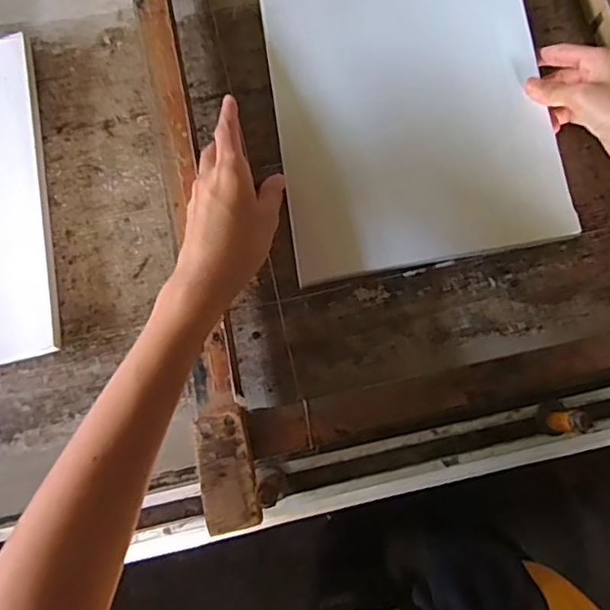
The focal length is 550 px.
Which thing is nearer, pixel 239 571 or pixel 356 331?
pixel 356 331

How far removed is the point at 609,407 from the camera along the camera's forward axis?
0.381 m

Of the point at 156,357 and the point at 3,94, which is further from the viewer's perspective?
the point at 3,94

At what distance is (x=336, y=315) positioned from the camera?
16.74 inches

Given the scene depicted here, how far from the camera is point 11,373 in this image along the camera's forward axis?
41.9cm

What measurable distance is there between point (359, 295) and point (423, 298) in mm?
49

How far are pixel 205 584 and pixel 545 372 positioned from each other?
3.332 feet

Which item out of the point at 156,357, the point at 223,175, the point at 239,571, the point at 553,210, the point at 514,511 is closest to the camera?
the point at 156,357

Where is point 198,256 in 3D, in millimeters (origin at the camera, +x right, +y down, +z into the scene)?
(-61, -29, 315)

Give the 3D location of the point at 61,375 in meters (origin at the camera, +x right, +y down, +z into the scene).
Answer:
(-0.180, 0.049, 0.419)

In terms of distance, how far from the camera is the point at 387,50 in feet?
1.423

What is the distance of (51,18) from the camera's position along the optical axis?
466 millimetres

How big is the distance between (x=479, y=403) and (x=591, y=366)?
0.256ft

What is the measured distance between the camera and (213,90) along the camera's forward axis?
45.4 cm

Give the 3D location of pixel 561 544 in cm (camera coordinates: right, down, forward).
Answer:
(46.5, 42.4, 105.5)

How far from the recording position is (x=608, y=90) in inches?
14.01

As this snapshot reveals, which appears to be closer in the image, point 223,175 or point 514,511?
point 223,175

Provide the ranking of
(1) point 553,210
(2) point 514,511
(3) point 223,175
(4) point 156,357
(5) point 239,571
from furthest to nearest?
1. (5) point 239,571
2. (2) point 514,511
3. (1) point 553,210
4. (3) point 223,175
5. (4) point 156,357

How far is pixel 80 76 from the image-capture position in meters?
0.456

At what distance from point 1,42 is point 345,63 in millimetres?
289

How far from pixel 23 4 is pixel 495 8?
40.9 centimetres

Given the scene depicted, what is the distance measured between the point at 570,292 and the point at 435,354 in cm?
11.7

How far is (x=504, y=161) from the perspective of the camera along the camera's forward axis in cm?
41.3
